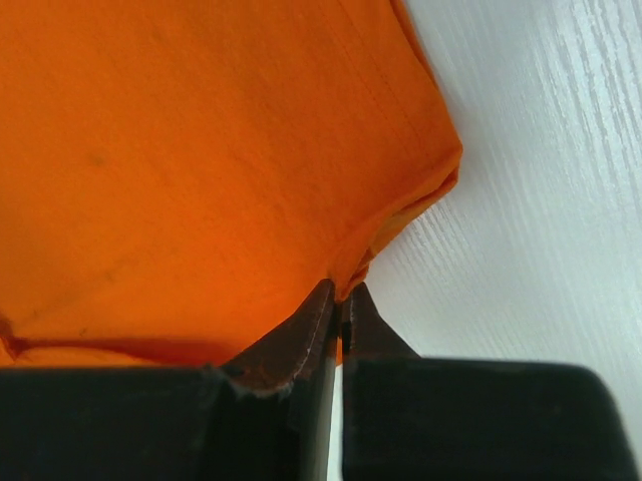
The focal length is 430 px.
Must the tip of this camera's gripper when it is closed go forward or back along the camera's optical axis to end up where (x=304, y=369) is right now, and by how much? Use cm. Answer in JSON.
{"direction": "back", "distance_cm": 7.1}

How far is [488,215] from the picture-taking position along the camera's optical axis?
0.523 ft

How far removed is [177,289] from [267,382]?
202 mm

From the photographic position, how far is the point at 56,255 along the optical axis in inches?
10.83

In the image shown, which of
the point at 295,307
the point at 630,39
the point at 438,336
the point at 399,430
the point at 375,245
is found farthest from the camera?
the point at 295,307

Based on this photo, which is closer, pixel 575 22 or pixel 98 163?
pixel 575 22

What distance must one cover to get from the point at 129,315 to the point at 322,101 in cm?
19.8

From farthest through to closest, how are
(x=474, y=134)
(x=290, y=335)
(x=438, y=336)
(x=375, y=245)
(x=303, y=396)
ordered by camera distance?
(x=438, y=336), (x=375, y=245), (x=474, y=134), (x=290, y=335), (x=303, y=396)

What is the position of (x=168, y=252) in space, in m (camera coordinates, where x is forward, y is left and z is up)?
(0.238, 0.081, -0.006)

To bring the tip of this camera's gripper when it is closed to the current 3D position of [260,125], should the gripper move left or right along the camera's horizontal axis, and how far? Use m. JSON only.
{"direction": "left", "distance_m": 0.029}

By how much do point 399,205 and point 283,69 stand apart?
0.218ft

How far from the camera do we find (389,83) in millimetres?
145

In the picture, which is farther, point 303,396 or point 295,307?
point 295,307

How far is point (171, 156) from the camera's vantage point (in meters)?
0.20

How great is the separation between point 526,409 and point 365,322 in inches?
2.78

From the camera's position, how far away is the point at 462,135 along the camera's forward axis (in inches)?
5.78

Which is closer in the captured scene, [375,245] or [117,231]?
[375,245]

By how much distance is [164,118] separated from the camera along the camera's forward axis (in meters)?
0.19

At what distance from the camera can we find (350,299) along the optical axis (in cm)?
12.0

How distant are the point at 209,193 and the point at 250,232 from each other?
0.085ft

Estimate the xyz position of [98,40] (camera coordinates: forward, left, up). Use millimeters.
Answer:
(180, 90, 81)

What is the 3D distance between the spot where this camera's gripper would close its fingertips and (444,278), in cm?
5.8

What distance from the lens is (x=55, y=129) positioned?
21.8cm

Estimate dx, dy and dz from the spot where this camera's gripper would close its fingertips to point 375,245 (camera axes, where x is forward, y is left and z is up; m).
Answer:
(0.030, -0.018, 0.015)

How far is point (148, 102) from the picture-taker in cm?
18.8

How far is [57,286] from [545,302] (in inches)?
11.45

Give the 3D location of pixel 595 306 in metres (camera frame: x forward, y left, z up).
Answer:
(0.163, -0.110, -0.026)
